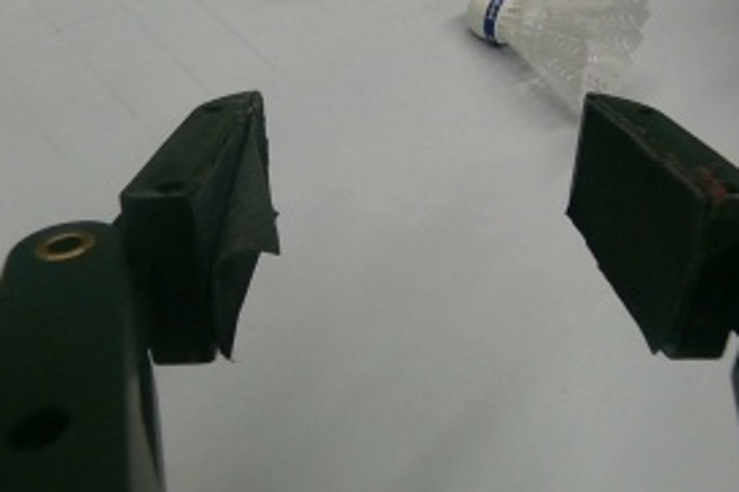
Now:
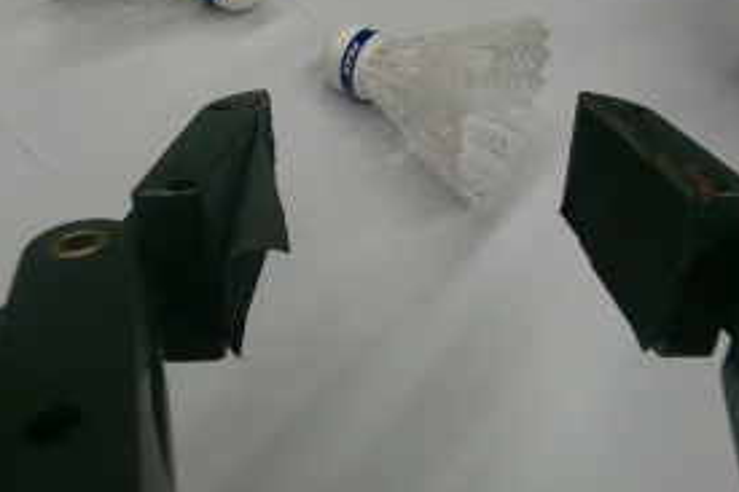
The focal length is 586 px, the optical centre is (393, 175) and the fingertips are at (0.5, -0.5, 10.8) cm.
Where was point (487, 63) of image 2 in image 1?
[597, 20]
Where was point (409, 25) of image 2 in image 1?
out of view
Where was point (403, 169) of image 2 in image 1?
[527, 94]
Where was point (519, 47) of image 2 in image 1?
[625, 7]
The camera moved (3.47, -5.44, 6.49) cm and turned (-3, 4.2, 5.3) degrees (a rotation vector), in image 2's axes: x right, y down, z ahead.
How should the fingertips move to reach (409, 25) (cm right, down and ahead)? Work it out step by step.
Same point in image 1: out of view, so can't triangulate
Depth by eye ~ 26.0 cm
Right of the camera = (x - centre x) * depth / focal length = (409 - 393) * 26.0 / 586 = 0.7 cm
Down from the camera = (y - centre y) * depth / focal length = (25 - 175) * 26.0 / 586 = -6.7 cm
From the fingertips = (right, down, depth) - fingertips = (0.7, -6.7, 26.0) - (0.5, -0.5, 10.8) = (0.2, -6.2, 15.2) cm
Would closing now pinch that exact spot? no
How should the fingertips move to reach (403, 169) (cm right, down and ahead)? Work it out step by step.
Same point in image 1: (527, 94)
Lens distortion: small
With the camera's turn undone = (527, 94) rotated by (3, -4.2, -5.3) degrees = (474, 54)
Disparity in y = 54 - 169 = -115 px
Pixels from centre = 54 - 175 = -121 px
Depth = (focal length * move down - pixels from centre * move ahead) / disparity = (586 * (-5.44) - (-121) * 6.49) / (-115) = (-3187.84 - (-785.29)) / (-115) = -2402.55 / (-115) = 20.9 cm
Right of the camera = (x - centre x) * depth / focal length = (403 - 393) * 20.9 / 586 = 0.4 cm
Down from the camera = (y - centre y) * depth / focal length = (169 - 175) * 20.9 / 586 = -0.2 cm
From the fingertips = (right, down, depth) - fingertips = (0.4, -0.2, 20.9) - (0.5, -0.5, 10.8) = (-0.1, 0.3, 10.1) cm
Would closing now pinch that exact spot? no
